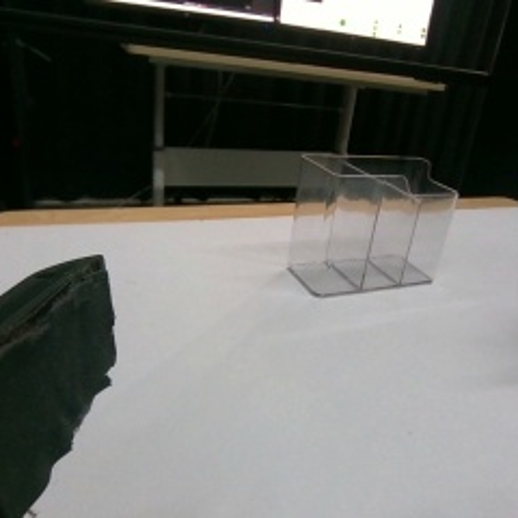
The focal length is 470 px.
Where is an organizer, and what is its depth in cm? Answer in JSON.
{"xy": [370, 227], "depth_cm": 37.0}
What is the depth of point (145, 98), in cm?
206.6
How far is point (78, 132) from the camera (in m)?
2.011
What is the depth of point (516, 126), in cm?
153.7
